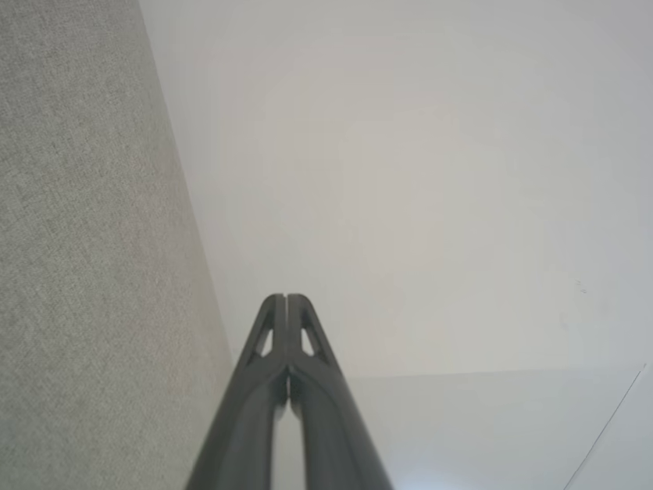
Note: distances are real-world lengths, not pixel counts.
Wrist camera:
| the point at (x=46, y=126) / the point at (x=87, y=110) distance | 4.2cm |
| closest to lens, the point at (x=172, y=276) or the point at (x=87, y=110) | the point at (x=87, y=110) |
| far object the point at (x=46, y=126) vs the point at (x=95, y=121) | the point at (x=95, y=121) |
| range to the point at (x=120, y=270) | 24.0cm |
